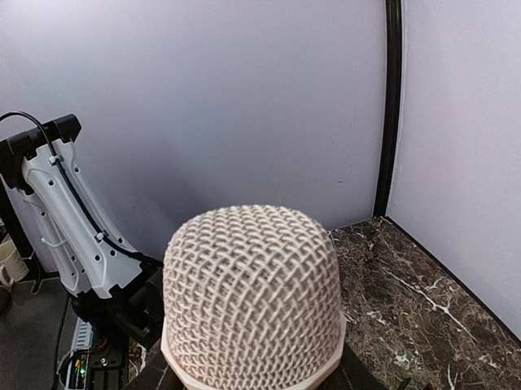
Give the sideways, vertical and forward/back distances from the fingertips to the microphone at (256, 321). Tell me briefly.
You'd move 0 millimeters right, 39 millimeters up and 23 millimeters back.
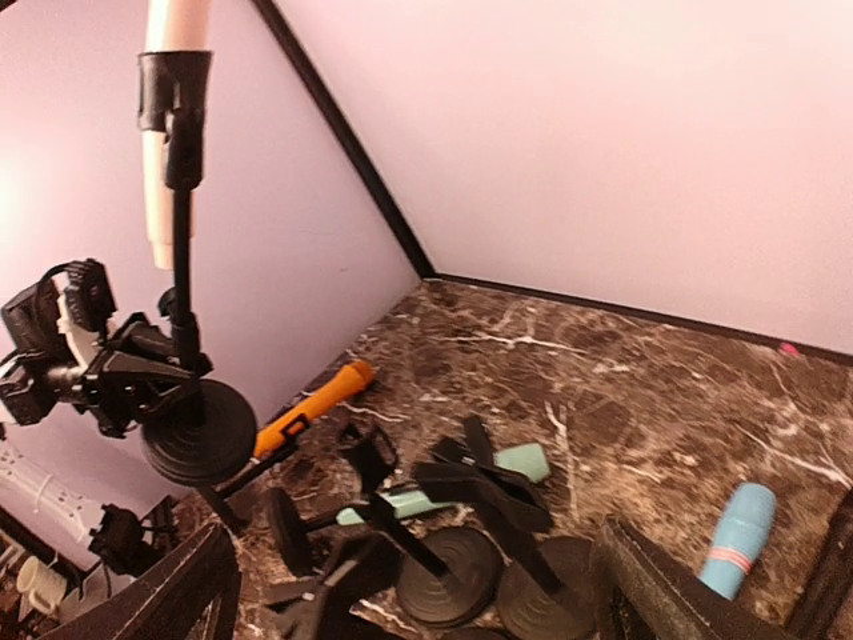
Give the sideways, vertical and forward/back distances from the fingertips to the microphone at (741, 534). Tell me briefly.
You'd move 248 millimeters right, 170 millimeters down and 103 millimeters forward.
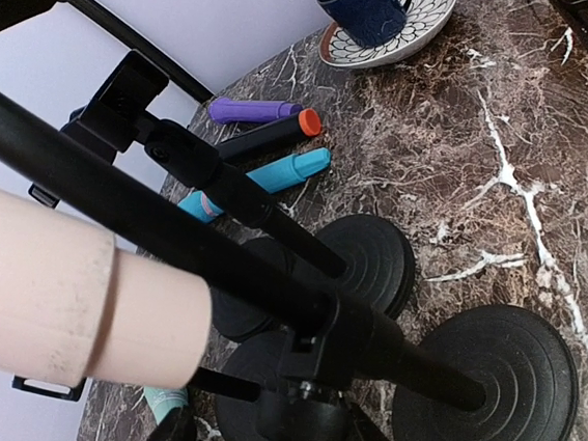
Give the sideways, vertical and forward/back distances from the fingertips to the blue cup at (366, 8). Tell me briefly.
You'd move 124 millimeters right, 186 millimeters up and 357 millimeters forward.
